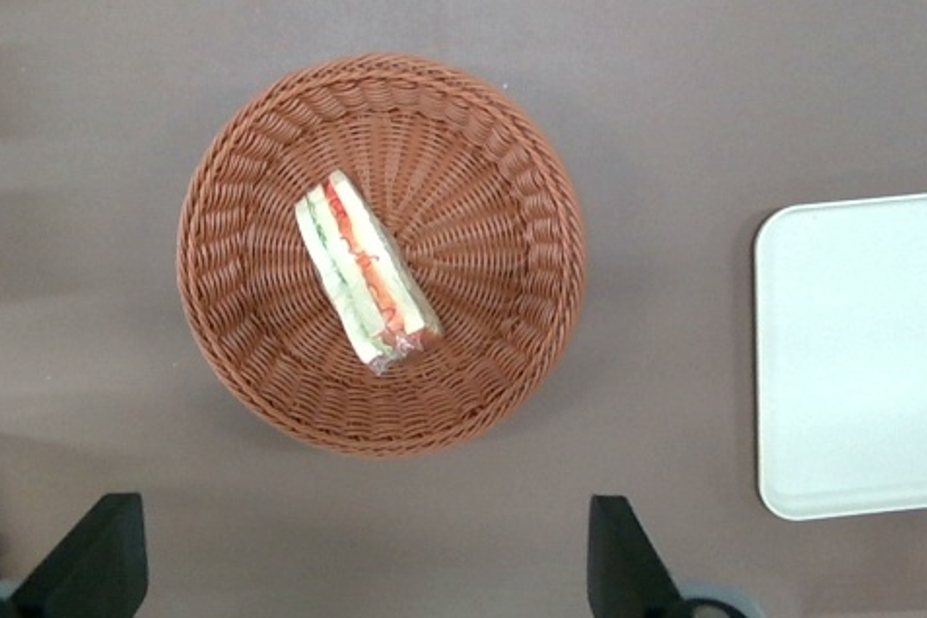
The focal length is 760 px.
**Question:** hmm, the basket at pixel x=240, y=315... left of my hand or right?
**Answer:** left

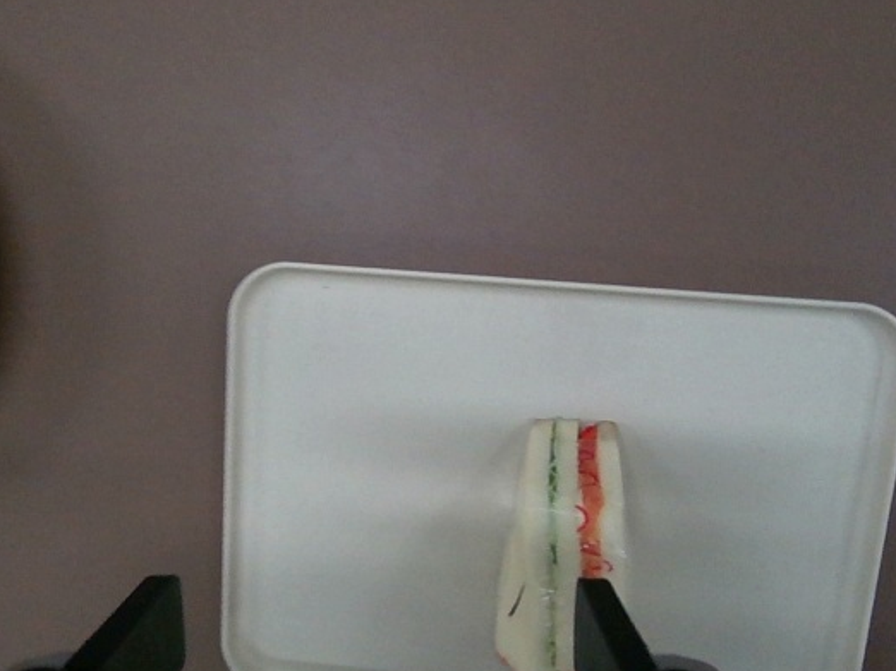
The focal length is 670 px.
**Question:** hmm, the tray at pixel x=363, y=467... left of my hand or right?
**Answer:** left

